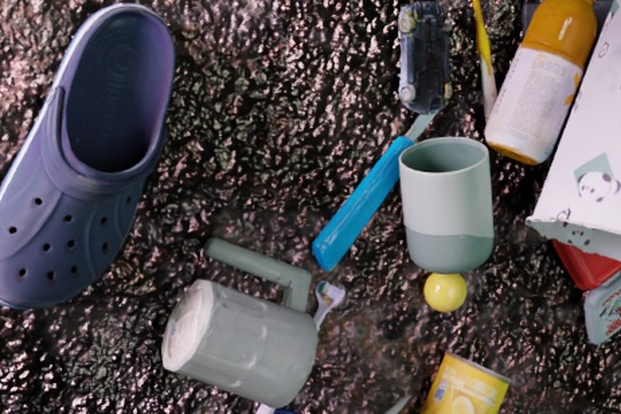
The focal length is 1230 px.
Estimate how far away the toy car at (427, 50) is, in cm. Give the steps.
Edges: (424, 1), (424, 114)
True size across the line of sight ≈ 10.6 cm
Size in pixels = 114 − 1 = 113 px
Depth = focal length × true size / size in pixels = 1230 × 10.6 / 113 = 115.4 cm
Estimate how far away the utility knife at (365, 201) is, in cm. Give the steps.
Edges: (433, 115), (316, 262)
True size across the line of sight ≈ 17.3 cm
Size in pixels = √((433 − 316)² + (262 − 115)²) = 188 px
Depth = focal length × true size / size in pixels = 1230 × 17.3 / 188 = 113.2 cm
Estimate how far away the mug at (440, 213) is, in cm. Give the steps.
Edges: (447, 137), (447, 274)
True size across the line of sight ≈ 12.7 cm
Size in pixels = 274 − 137 = 137 px
Depth = focal length × true size / size in pixels = 1230 × 12.7 / 137 = 114.0 cm
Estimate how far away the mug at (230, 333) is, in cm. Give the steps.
Edges: (174, 308), (314, 359)
True size across the line of sight ≈ 12.7 cm
Size in pixels = √((314 − 174)² + (359 − 308)²) = 149 px
Depth = focal length × true size / size in pixels = 1230 × 12.7 / 149 = 104.8 cm
